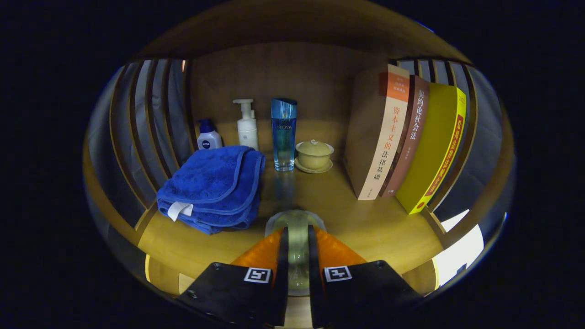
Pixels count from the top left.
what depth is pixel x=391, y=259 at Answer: Around 14.6 cm.
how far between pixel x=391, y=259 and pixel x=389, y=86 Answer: 28.9 cm
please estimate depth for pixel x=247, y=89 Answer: Roughly 29.0 cm from the viewpoint.
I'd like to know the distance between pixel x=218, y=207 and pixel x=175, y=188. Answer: It's about 9.4 cm.
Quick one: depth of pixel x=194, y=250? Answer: It's 14.9 cm away.
